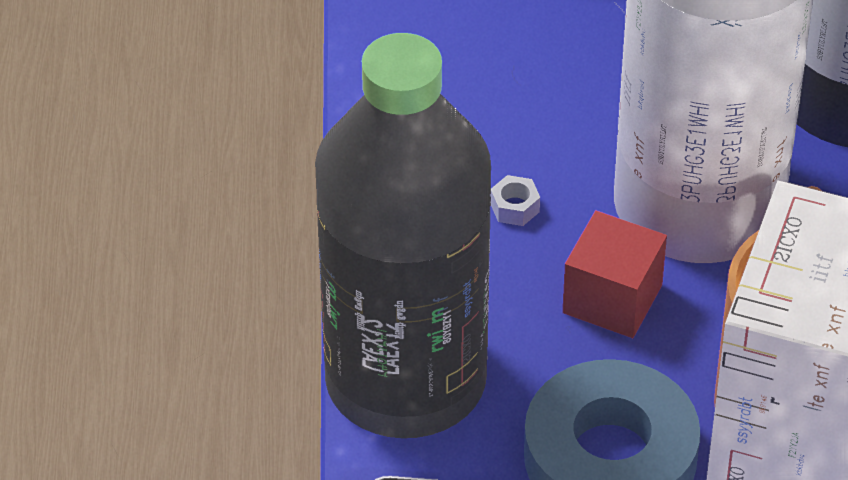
[request] what is distance between the spot at pixel (813, 479) and the bottle @ (404, 248)
Tell me briefly.
[reply] Estimated: 0.19 meters.
[request] Of the nut @ (515, 191) and the bottle @ (404, 248), which sits deeper in the scene? Tell me briefly.
[reply] The nut, it's more distant.
[request] What is the depth value of the cube @ (614, 274)? Tell me briefly.
[reply] Around 1.24 meters.
[request] Depth of the spot at pixel (705, 422) minus depth of the spot at pixel (813, 479)? Tell me briefly.
[reply] I'd say 0.18 meters.
[request] Check: the spot at pixel (482, 78) nearer than 0.73 meters to camera?
[reply] No.
